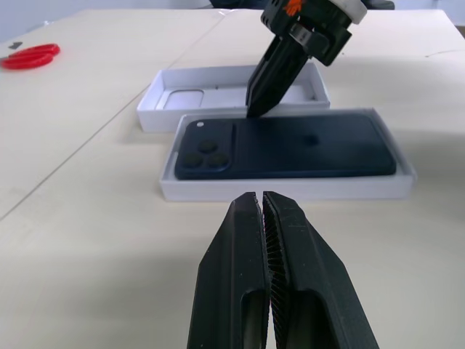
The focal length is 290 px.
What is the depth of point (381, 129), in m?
0.230
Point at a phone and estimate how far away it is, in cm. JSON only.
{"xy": [318, 145], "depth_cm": 21.6}
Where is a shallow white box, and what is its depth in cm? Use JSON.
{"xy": [215, 90], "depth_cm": 32.8}
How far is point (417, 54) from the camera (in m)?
0.366
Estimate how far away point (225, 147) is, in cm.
22.1
